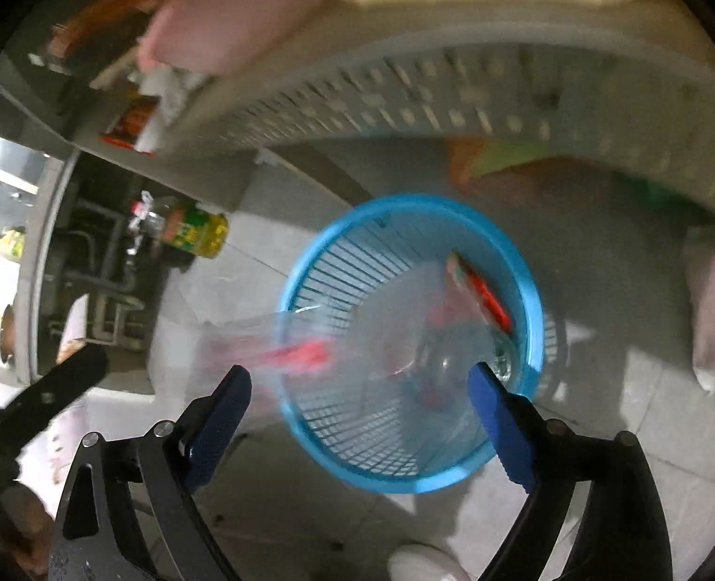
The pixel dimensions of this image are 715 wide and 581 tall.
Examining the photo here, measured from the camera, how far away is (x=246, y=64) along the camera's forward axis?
197 mm

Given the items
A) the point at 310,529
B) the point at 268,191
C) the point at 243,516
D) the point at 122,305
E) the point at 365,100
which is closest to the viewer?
the point at 365,100

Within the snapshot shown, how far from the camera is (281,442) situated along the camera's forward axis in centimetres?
54.9

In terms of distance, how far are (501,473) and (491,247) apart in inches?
12.59

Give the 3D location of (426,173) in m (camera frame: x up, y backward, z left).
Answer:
(0.210, -0.479, -0.122)

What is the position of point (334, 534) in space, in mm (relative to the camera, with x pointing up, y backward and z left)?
(-475, -414, 46)

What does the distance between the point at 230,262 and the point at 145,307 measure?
910 millimetres

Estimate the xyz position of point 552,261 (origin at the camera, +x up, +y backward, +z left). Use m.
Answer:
(0.041, -0.332, -0.268)

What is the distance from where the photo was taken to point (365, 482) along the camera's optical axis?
18.9 centimetres

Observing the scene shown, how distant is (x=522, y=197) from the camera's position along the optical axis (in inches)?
14.50

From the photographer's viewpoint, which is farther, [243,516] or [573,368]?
[243,516]

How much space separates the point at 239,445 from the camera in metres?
0.625

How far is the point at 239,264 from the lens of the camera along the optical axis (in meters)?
0.801

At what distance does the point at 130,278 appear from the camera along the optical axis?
3.588 ft

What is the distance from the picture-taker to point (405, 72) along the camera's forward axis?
96mm

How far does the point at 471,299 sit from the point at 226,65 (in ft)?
1.074

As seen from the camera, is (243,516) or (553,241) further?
(243,516)

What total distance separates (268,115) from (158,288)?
4.887 ft

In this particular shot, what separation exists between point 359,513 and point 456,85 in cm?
57.4

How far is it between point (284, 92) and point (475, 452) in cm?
26.3

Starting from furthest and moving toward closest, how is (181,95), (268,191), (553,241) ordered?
(268,191), (181,95), (553,241)

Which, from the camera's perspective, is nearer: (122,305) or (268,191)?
(268,191)

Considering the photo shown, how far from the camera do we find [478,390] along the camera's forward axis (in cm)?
10.0
